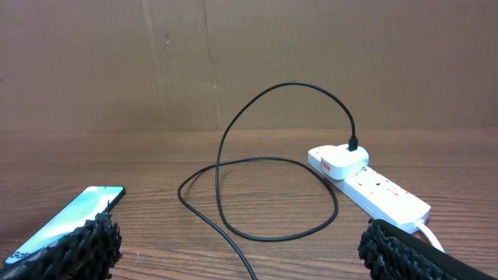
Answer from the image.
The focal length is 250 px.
Give the lateral move that would center the gripper on the phone. [cm] Reply in plain English. My estimate is 25.5 cm to the left.
Determine the axial distance between the fingertips and the phone. [cm] Reply in plain English. 24.5 cm.
